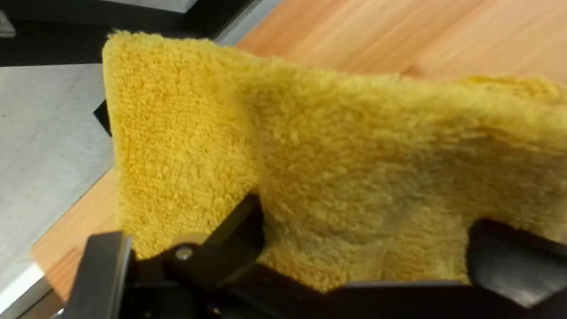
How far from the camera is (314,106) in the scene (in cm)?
11.9

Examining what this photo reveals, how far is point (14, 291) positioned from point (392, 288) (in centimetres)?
30.2

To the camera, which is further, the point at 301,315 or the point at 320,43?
the point at 320,43

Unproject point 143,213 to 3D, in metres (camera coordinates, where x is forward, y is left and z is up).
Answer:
(0.154, 0.054, -0.021)

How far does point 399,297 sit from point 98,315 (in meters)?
0.064

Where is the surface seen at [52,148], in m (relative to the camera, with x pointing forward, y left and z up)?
(0.997, 0.582, 0.029)

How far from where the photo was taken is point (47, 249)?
0.704 feet

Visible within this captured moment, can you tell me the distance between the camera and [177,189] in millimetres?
148

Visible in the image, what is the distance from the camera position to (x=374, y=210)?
0.414 feet

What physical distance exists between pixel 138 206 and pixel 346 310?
0.104 m

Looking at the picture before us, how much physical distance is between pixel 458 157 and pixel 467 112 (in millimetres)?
14

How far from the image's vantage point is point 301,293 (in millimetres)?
83

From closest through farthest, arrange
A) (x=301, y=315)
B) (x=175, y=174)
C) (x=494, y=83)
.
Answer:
(x=301, y=315) → (x=494, y=83) → (x=175, y=174)

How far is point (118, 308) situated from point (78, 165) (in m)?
1.015

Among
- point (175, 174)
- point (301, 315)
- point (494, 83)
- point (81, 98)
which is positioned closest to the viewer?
point (301, 315)

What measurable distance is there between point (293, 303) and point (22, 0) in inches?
18.50

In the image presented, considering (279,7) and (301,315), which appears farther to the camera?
(279,7)

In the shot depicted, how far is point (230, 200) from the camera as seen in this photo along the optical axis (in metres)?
0.143

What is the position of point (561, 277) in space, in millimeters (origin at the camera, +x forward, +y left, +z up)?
(99, -72, -31)

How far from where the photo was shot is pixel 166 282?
9.6 centimetres

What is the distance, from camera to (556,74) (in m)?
0.113

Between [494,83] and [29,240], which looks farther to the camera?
[29,240]

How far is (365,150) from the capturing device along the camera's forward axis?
0.117 metres
